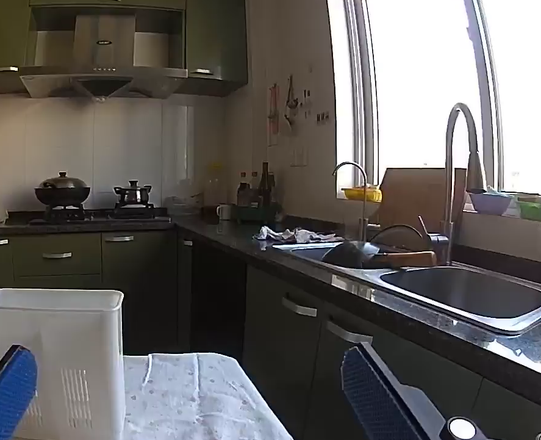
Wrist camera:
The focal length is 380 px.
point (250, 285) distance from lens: 1.12 meters
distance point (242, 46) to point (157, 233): 1.30 meters
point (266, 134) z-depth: 2.20 meters
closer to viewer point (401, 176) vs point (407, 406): point (407, 406)
